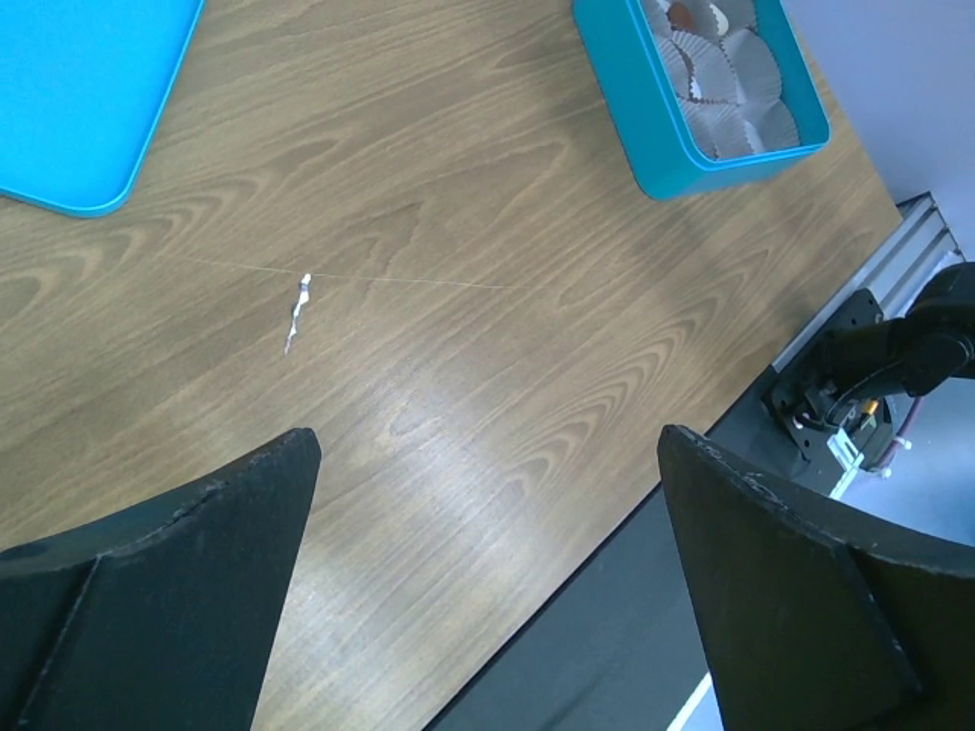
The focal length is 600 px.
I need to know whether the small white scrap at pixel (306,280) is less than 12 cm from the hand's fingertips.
No
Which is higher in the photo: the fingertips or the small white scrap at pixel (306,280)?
The small white scrap at pixel (306,280)
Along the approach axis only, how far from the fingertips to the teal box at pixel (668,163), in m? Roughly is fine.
Approximately 0.32 m
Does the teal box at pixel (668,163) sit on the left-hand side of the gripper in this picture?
No
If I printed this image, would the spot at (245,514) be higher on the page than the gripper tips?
No
